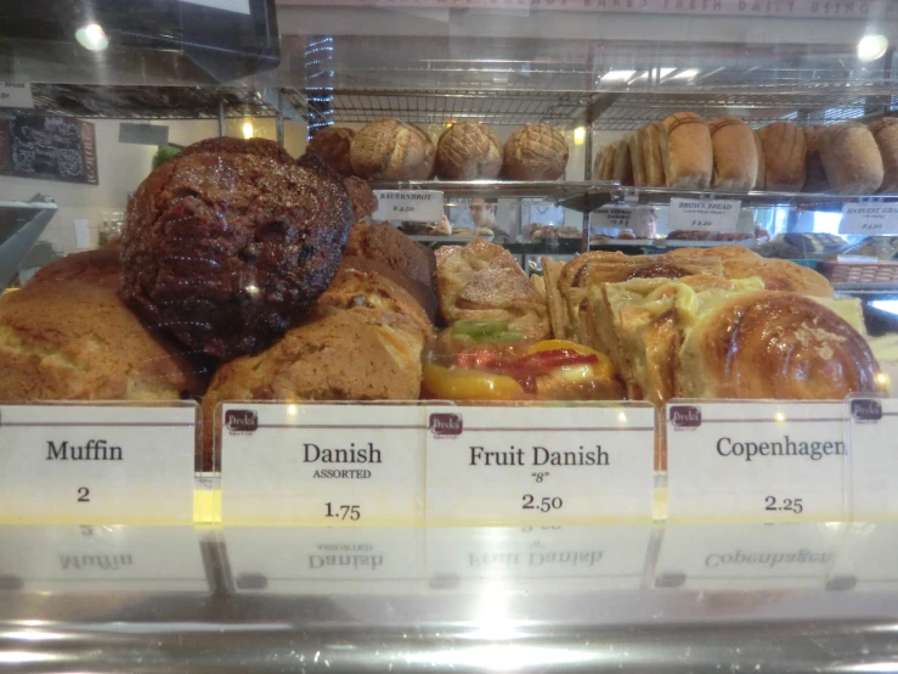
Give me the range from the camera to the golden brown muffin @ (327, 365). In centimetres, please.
~32.2cm

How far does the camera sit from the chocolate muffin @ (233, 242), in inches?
~12.3in

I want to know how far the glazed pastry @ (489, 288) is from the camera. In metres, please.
~0.477m

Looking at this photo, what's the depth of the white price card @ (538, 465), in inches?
~11.8in

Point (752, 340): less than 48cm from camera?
yes

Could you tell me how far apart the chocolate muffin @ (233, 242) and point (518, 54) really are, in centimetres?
~20.7cm

